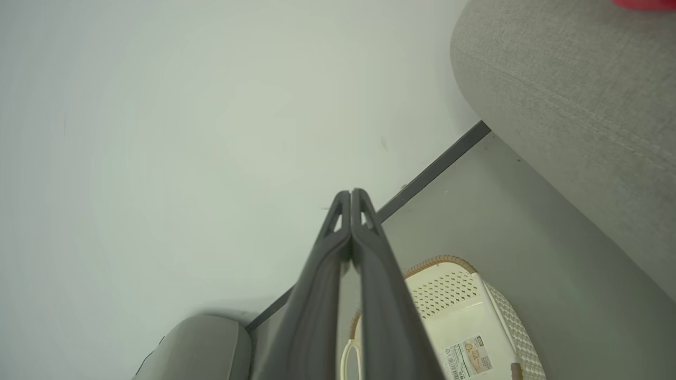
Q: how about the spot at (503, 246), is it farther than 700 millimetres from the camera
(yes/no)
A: no
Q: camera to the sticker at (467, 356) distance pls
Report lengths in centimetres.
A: Roughly 46.5 centimetres from the viewpoint.
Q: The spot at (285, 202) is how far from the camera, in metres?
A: 0.712 metres, roughly.
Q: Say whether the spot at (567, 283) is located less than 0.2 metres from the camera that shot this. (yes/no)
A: no
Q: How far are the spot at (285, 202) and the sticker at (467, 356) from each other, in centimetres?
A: Approximately 53.1 centimetres.
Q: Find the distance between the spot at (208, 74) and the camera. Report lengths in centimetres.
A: Estimated at 48.1 centimetres.
